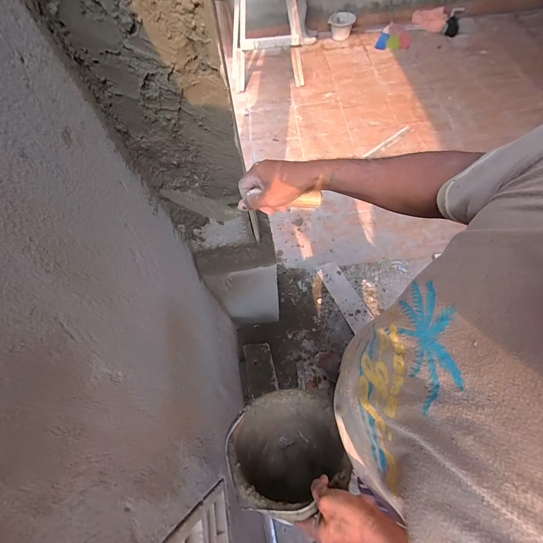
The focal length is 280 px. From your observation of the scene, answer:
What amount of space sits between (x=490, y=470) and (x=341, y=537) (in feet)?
1.113

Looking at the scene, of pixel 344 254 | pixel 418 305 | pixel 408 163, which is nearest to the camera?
pixel 418 305

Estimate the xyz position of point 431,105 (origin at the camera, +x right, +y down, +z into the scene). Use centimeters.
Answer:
(128.2, -132.5, 223.5)

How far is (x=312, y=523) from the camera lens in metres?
0.442

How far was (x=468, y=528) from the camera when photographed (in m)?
0.191

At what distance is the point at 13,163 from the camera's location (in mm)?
258

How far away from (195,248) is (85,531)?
0.711m

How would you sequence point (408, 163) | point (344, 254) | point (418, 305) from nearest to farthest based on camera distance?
1. point (418, 305)
2. point (408, 163)
3. point (344, 254)

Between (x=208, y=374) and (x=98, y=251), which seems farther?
(x=208, y=374)

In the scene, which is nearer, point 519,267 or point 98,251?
point 519,267

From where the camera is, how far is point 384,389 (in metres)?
0.327

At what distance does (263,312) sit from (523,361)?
1.247 metres

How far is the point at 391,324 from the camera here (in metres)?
0.328

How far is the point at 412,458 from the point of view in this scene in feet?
0.832

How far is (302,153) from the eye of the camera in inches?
85.48

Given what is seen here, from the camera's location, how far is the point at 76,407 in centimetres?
27.9

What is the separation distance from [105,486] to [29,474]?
0.105 metres

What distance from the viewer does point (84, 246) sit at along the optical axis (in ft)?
1.086

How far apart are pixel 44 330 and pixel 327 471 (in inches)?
24.76

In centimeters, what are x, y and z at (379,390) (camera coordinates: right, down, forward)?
(13.0, 14.2, 33.4)

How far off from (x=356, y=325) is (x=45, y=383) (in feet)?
4.408

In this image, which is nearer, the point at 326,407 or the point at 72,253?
the point at 72,253

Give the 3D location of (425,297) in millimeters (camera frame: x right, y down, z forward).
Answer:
(153, 26, 278)
